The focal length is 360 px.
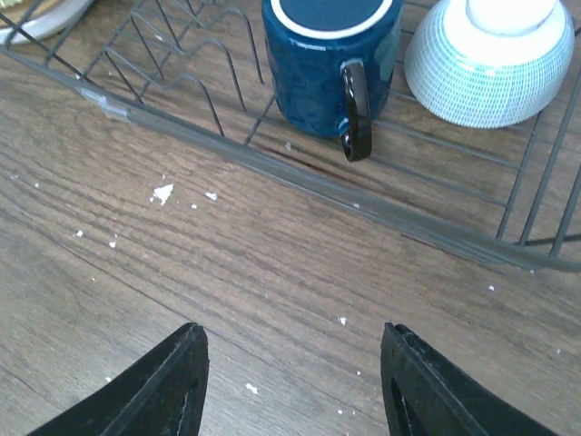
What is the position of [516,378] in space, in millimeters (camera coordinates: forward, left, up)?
(226, -147, -103)

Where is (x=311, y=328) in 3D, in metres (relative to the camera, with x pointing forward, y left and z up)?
(0.251, -0.016, -0.078)

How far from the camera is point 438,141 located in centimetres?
27.8

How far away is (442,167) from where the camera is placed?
27.3cm

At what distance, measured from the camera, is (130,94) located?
332mm

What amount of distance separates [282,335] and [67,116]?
285mm

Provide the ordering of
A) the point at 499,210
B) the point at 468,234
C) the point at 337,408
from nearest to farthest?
the point at 468,234 < the point at 337,408 < the point at 499,210

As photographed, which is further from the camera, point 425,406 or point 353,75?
point 353,75

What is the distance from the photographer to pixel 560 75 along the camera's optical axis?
23.3 centimetres

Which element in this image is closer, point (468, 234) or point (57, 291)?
point (468, 234)

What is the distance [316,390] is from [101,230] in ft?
0.697

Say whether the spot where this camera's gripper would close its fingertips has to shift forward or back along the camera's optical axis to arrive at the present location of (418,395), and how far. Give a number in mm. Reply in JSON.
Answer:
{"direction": "back", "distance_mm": 24}

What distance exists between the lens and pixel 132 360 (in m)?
0.260

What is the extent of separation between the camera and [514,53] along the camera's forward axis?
21.7 centimetres

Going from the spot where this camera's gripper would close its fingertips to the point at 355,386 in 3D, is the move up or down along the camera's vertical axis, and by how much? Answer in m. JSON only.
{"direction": "down", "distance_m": 0.079}

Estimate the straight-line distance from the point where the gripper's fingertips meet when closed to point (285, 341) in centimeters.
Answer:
16.4

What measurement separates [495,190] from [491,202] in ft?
0.104

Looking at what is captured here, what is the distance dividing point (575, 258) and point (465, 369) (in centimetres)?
10.9

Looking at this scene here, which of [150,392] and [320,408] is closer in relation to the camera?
[150,392]

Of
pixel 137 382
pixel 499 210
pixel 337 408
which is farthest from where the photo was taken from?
pixel 499 210

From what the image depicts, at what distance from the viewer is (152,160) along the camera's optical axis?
307 mm

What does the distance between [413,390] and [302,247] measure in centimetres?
19.6

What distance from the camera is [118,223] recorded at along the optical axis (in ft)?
0.963

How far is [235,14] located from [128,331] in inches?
11.99

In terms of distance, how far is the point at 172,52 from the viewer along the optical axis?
13.42 inches

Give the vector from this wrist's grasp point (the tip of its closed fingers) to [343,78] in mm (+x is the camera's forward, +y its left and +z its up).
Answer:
(106, -30, 114)

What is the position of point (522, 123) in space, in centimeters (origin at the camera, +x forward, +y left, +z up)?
(27.5, -18.4, 7.4)
